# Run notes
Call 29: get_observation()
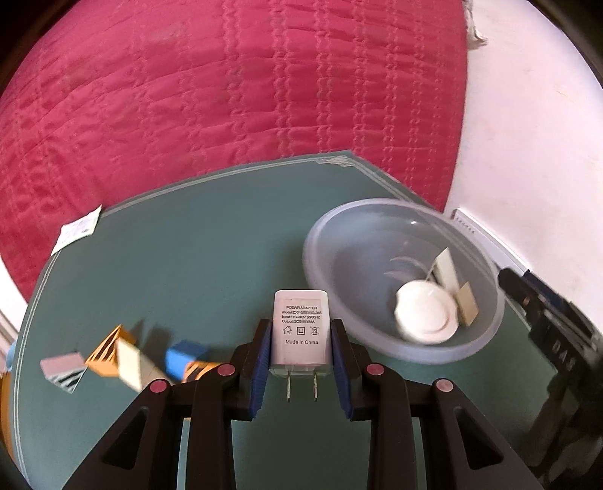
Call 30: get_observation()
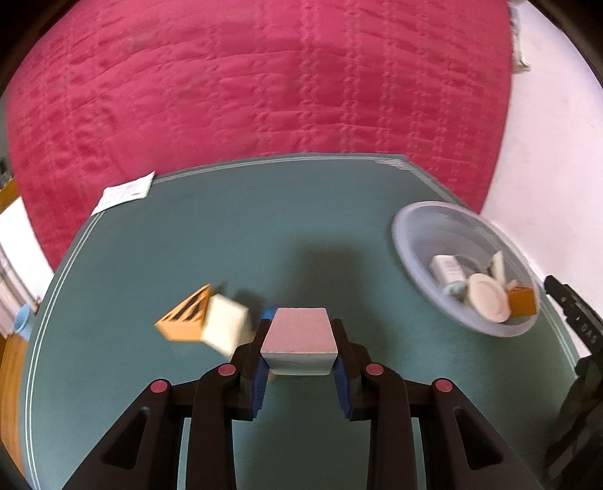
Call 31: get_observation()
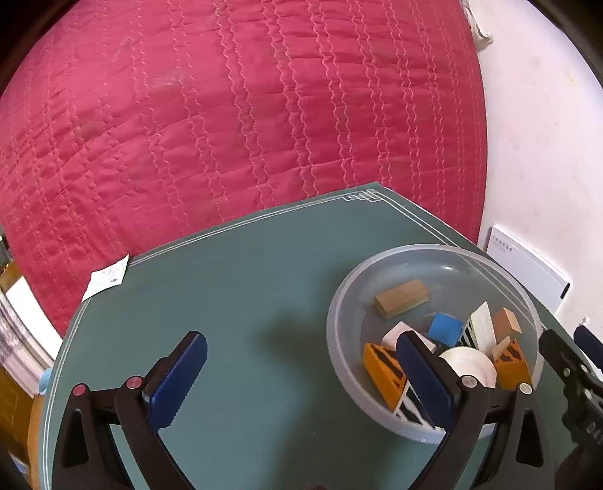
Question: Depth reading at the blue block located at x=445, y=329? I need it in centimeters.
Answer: Approximately 17.5 centimetres.

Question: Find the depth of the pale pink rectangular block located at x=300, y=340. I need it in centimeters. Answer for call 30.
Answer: Approximately 9.7 centimetres.

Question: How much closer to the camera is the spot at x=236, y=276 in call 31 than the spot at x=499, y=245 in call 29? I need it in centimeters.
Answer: 29.7 centimetres.

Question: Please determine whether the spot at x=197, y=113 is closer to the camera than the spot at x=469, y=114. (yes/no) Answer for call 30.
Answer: Yes.

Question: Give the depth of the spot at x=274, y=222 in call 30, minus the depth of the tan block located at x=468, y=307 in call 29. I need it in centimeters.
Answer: 11.5 centimetres.

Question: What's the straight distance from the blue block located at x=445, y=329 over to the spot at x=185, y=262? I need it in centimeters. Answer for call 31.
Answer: Approximately 41.3 centimetres.

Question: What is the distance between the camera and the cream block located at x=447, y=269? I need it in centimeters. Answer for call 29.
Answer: Approximately 20.5 centimetres.

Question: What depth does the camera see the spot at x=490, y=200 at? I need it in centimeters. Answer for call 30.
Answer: Approximately 71.2 centimetres.

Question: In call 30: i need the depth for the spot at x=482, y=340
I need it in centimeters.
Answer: Approximately 17.9 centimetres.

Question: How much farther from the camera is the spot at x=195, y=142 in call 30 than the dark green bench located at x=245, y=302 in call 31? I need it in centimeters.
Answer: 13.5 centimetres.

